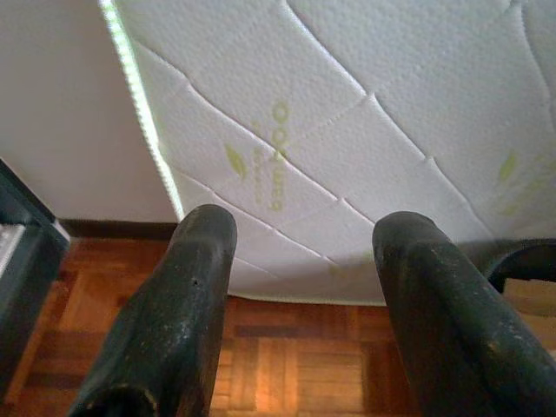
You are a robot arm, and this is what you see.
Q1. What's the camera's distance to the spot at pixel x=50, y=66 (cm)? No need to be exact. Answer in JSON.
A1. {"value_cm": 41}

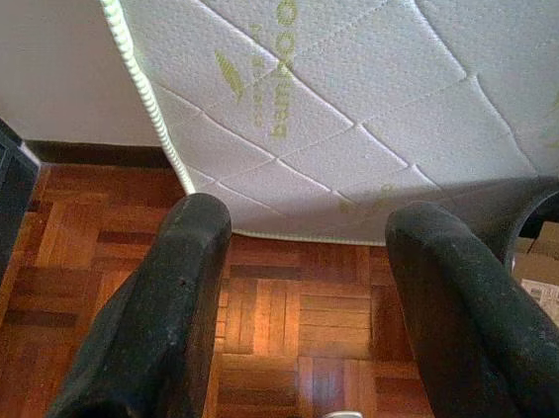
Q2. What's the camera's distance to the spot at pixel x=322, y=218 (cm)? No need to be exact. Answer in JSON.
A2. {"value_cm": 62}

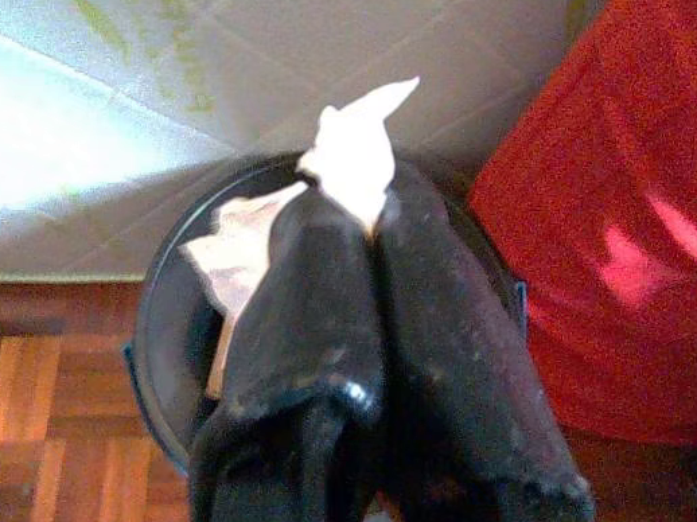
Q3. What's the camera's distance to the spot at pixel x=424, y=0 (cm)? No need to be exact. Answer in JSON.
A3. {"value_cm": 31}

